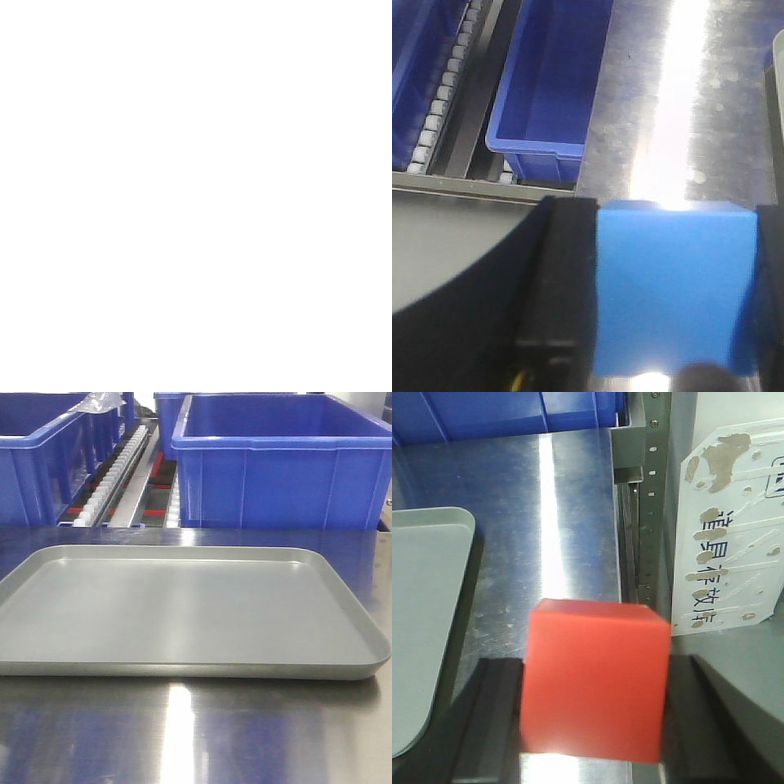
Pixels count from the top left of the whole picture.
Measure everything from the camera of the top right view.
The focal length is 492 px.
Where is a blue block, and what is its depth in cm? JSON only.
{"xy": [673, 262], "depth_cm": 10.4}
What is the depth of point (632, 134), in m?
0.326
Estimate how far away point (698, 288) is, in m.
0.105
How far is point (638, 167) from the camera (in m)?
0.311
